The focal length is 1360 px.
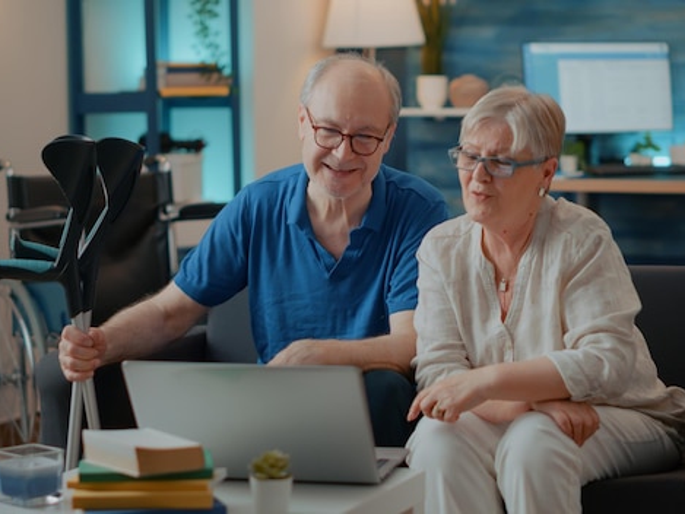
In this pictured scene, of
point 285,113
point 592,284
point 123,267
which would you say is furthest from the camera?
point 285,113

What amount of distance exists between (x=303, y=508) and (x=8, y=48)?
3230 mm

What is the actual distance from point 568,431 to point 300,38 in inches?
139

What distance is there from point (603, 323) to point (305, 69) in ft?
11.3

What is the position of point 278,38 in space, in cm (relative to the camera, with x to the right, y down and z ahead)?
(-25, -86, 533)

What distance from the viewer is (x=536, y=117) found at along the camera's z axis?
236 cm

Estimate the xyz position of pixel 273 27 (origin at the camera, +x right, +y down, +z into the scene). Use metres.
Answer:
(-0.27, -0.90, 5.31)

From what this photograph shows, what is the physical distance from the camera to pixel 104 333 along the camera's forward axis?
247 centimetres

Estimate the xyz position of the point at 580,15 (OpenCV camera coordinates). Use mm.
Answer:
(979, -994, 5608)

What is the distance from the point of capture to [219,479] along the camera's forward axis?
69.9 inches

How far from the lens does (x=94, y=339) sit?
7.89 feet

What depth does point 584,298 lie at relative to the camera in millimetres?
2307

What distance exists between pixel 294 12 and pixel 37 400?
1.92 m

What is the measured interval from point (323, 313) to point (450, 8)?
3.39 metres

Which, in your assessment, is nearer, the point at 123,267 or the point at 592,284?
the point at 592,284

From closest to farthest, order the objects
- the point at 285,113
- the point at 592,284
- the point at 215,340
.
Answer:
the point at 592,284, the point at 215,340, the point at 285,113

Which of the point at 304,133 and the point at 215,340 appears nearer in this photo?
the point at 304,133

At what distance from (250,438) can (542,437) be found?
539 mm

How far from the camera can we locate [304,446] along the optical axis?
1.87 metres

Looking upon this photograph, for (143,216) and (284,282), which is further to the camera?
(143,216)

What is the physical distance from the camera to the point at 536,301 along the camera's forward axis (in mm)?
2351

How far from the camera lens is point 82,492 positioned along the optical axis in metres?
1.69

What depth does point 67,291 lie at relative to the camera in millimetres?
2257
